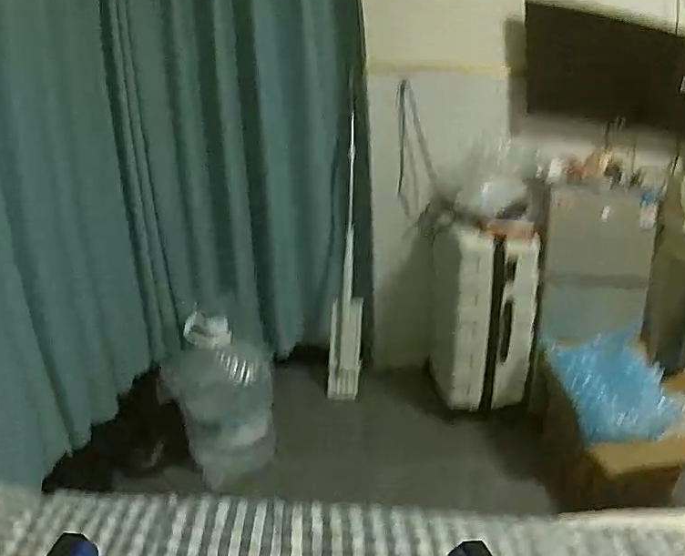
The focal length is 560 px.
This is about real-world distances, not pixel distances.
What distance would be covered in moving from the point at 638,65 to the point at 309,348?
173.6 centimetres

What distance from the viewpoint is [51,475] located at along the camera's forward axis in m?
1.458

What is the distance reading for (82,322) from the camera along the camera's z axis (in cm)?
164.4

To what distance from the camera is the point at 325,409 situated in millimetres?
1945

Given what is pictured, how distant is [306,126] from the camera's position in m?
2.016

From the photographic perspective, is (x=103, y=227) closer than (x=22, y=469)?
No

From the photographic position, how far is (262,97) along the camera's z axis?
1.950 metres

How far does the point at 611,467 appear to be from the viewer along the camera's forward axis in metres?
1.244

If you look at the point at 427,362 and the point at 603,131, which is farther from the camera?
the point at 427,362

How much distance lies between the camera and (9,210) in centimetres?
130.7

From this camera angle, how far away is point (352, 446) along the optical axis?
173.7cm

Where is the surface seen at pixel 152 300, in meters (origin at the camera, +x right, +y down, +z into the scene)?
(-0.745, 0.076, 2.131)

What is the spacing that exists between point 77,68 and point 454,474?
5.783 feet

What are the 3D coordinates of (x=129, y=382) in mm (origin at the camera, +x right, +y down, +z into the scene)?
(-795, 377, 1970)

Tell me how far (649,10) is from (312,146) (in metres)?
1.432

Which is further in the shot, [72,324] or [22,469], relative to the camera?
[72,324]

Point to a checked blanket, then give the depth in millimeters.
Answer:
(275, 522), 467 millimeters

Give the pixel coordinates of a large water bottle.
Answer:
(225,404)

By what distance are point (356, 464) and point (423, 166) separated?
1.059 m

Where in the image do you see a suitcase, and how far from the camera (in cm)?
(485, 322), 171.1 cm
